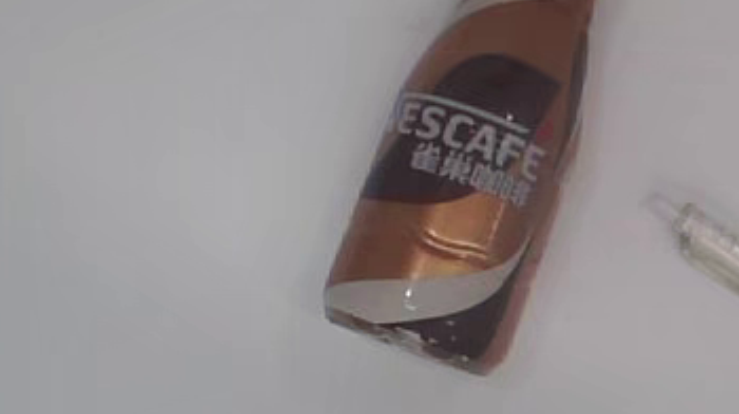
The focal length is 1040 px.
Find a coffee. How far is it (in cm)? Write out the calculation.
Pixel: (471, 184)
Edges: (419, 59), (579, 119)
Span in the image = sqrt((579 - 419)**2 + (119 - 59)**2) = 171 px
Physical span ~ 5.1 cm
Distance from the camera = focal length * physical span / span in the image = 1040 * 5.1 / 171 = 31.0 cm
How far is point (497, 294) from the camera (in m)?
0.30
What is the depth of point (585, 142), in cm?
35.3
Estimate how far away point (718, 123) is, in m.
0.35
